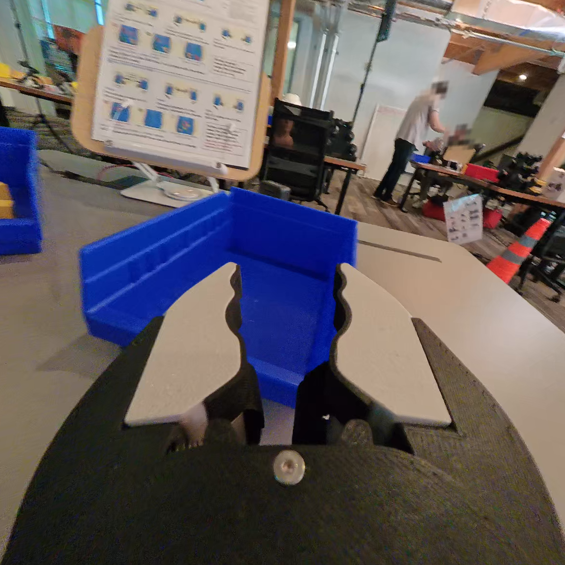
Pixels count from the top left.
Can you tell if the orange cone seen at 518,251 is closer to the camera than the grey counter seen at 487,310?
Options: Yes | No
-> No
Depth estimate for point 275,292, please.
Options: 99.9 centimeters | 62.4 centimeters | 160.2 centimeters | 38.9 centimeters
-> 38.9 centimeters
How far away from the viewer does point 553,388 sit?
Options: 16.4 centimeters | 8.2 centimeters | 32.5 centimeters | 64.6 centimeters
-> 32.5 centimeters
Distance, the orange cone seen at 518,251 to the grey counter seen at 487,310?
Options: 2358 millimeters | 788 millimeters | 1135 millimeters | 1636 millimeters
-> 1636 millimeters
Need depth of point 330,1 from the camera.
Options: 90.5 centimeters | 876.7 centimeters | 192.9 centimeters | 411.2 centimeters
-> 411.2 centimeters
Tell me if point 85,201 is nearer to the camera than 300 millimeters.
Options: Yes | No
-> No
